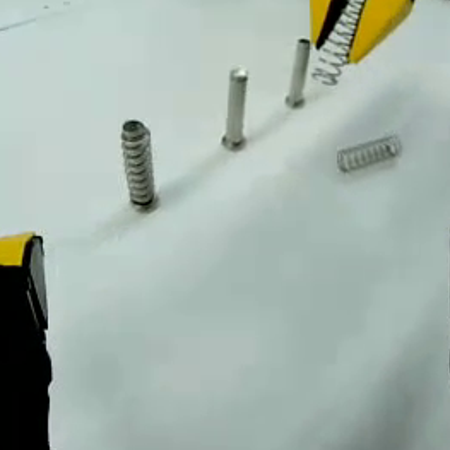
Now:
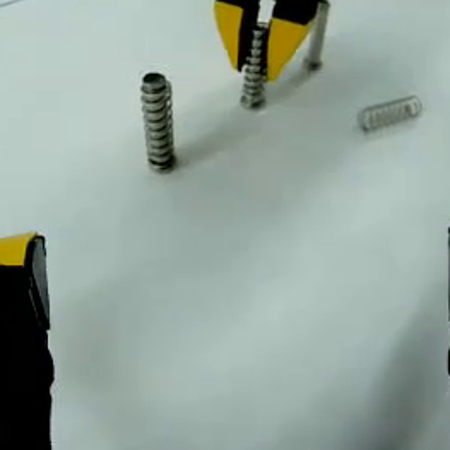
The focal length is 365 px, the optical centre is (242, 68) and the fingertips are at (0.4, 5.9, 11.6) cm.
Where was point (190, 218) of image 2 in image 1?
[174, 253]
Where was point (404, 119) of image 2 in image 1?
[383, 159]
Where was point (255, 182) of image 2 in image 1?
[233, 223]
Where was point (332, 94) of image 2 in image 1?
[313, 133]
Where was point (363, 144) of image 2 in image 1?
[342, 185]
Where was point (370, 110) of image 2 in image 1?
[348, 151]
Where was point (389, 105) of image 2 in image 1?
[367, 146]
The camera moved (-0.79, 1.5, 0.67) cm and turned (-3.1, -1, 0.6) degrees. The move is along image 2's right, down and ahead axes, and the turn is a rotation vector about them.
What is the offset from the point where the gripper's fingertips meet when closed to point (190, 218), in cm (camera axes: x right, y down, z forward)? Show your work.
In image 1: (174, 253)
Lens distortion: too large to triangulate
Depth ≈ 17.4 cm
Right of the camera ≈ -2.7 cm
Down from the camera ≈ 7.6 cm
From the fingertips = (right, down, depth) − fingertips = (-2.7, 7.6, 17.4) − (0.4, 5.9, 11.6) = (-3.1, 1.7, 5.8) cm
Would the fingertips close on that exact spot? no
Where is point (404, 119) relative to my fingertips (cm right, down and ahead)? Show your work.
In image 1: (383, 159)
Lens distortion: too large to triangulate
Depth ≈ 25.3 cm
Right of the camera ≈ 12.1 cm
Down from the camera ≈ 3.8 cm
From the fingertips = (right, down, depth) − fingertips = (12.1, 3.8, 25.3) − (0.4, 5.9, 11.6) = (11.7, -2.1, 13.7) cm
Would the fingertips close on that exact spot? no
